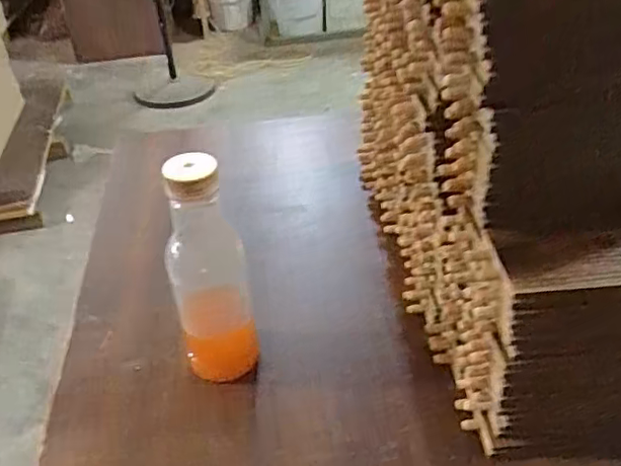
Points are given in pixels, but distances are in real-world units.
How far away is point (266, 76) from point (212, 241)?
224.0 cm

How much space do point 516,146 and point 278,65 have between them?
2.385 m

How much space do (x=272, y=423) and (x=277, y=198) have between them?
12.13 inches

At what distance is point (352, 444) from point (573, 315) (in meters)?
0.203

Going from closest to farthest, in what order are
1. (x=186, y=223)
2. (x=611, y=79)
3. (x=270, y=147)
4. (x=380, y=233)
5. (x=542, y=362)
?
(x=611, y=79) < (x=542, y=362) < (x=186, y=223) < (x=380, y=233) < (x=270, y=147)

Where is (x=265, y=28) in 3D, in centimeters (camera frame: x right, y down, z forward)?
(-19.4, -88.7, 263.4)

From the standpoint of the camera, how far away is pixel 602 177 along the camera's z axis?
0.398m

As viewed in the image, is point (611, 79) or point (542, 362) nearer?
point (611, 79)

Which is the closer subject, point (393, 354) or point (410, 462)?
point (410, 462)

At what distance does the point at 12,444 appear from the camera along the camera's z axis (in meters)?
1.370

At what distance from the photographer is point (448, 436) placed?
48.3 centimetres

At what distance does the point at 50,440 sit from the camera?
1.652 feet

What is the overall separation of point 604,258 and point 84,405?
431mm

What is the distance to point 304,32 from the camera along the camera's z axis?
8.560 feet

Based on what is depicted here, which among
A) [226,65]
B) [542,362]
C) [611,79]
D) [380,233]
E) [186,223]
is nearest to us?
[611,79]

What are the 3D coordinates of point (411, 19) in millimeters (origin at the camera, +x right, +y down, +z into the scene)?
(73, -154, 436)

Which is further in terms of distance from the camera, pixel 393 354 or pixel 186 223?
pixel 393 354

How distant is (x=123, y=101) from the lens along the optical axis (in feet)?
8.597

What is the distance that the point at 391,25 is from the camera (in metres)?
0.510

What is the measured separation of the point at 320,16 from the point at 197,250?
2.282 metres

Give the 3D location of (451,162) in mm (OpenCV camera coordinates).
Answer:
(101, -50, 433)

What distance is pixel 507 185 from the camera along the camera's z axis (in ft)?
1.318

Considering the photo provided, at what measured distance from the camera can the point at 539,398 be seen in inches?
17.07
